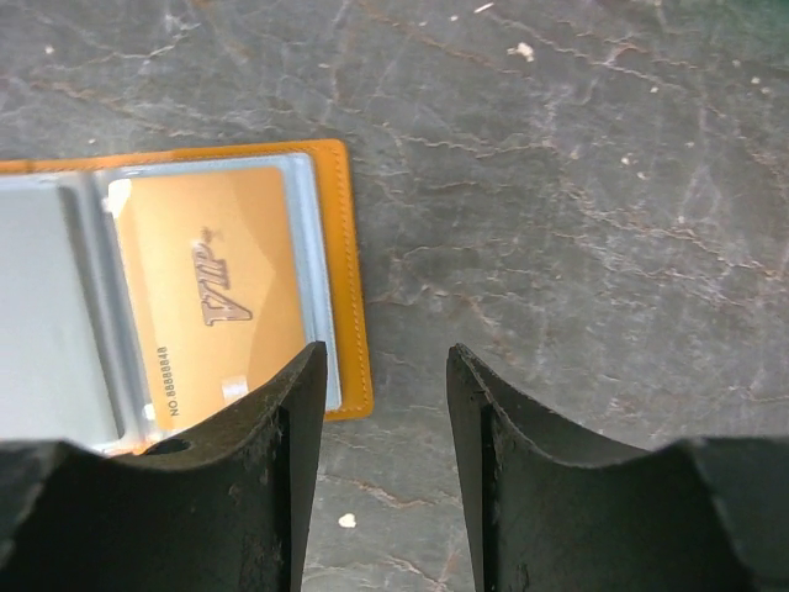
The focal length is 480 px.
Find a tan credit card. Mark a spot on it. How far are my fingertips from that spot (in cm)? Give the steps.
Where the fingertips would meet: pixel (385, 354), depth ≈ 14.9 cm
Tan credit card: pixel (204, 237), depth ≈ 16.3 cm
Ahead = object depth − fingertip depth = 16.3 − 14.9 = 1.4 cm
Right of the fingertips ≈ -6.2 cm
Down from the fingertips ≈ -3.8 cm
Straight-line distance = √(ahead² + right² + down²) = √(1.4² + (-6.2)² + (-3.8)²) = 7.4 cm
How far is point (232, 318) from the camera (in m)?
0.169
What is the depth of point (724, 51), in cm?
21.3
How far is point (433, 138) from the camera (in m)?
0.186
